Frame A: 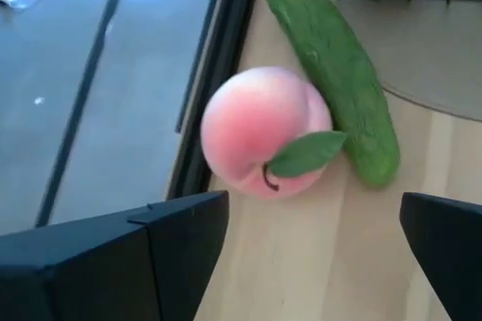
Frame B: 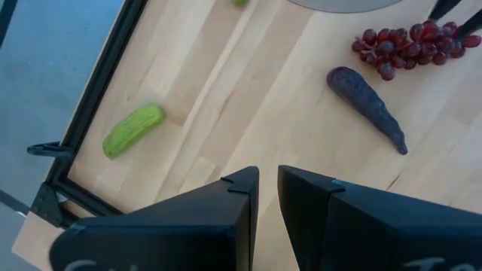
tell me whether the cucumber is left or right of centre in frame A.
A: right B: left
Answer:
A
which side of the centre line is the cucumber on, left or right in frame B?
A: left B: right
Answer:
A
